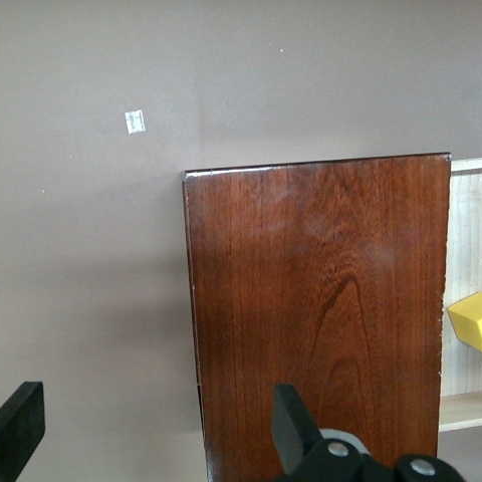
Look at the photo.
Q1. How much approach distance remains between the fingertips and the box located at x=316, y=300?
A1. about 22 cm

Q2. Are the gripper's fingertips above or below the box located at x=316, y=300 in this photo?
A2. below

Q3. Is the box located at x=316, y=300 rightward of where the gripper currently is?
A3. yes

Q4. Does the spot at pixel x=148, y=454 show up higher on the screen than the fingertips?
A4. no

